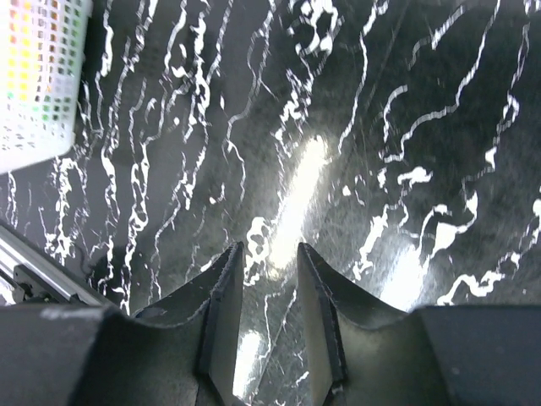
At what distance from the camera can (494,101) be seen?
217 mm

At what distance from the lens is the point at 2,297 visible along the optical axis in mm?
554

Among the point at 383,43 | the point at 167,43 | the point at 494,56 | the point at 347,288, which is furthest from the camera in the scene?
the point at 167,43

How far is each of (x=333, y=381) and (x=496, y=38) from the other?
244mm

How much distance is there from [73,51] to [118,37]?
0.184 ft

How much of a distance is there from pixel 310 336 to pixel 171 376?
0.187 ft

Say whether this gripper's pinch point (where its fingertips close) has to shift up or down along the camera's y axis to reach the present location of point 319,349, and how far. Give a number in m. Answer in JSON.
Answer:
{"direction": "down", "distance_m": 0.017}

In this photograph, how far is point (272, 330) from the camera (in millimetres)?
325

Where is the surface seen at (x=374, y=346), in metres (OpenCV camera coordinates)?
(0.014, 0.020, 0.047)

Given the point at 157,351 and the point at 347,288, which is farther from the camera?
the point at 347,288

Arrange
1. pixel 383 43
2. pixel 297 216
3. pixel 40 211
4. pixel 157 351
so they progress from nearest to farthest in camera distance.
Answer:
pixel 157 351 < pixel 383 43 < pixel 297 216 < pixel 40 211

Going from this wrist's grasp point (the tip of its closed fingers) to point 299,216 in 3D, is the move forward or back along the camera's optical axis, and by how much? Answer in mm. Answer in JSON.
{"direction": "forward", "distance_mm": 144}

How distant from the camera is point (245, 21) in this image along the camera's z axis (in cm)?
28.9

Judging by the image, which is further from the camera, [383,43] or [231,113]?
[231,113]

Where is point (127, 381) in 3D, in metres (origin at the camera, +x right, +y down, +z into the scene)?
(-0.018, 0.021, 0.040)

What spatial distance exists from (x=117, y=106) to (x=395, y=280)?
34.4 centimetres

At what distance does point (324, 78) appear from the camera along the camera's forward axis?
26.5 cm

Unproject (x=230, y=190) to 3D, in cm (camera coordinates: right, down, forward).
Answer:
(-4.2, -1.5, 32.2)

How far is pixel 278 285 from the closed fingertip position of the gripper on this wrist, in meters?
0.174

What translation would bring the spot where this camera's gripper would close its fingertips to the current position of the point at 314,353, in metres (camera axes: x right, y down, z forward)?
(0.014, 0.023, -0.054)

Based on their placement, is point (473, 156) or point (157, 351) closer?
point (157, 351)

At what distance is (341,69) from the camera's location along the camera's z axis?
0.258 metres

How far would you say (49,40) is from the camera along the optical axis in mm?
341

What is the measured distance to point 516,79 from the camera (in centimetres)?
21.0

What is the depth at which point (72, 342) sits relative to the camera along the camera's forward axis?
0.105 feet

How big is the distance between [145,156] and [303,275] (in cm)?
29.9

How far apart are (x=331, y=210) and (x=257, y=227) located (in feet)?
0.248
